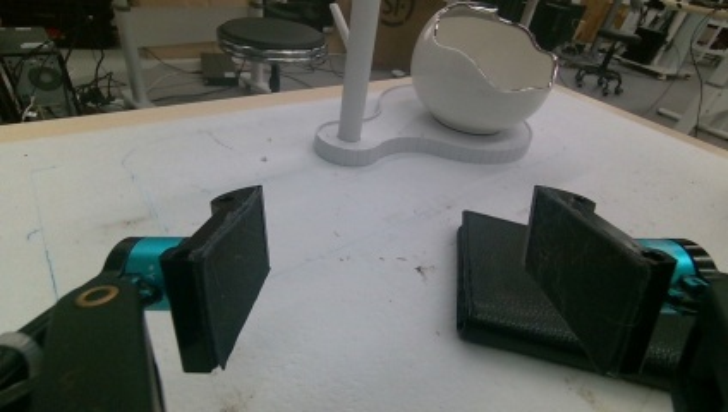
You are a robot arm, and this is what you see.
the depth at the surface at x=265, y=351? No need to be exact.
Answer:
17 cm
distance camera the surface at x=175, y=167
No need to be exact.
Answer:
28 cm
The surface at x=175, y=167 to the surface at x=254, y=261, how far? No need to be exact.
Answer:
22 cm
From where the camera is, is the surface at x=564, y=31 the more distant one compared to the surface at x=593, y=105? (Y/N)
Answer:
Y
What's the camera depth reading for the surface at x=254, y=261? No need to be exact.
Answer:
10 cm
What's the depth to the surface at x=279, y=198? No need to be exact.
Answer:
26 cm
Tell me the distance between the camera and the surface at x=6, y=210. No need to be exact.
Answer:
22 cm
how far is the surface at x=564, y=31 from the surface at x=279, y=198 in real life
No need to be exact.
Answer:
353 cm
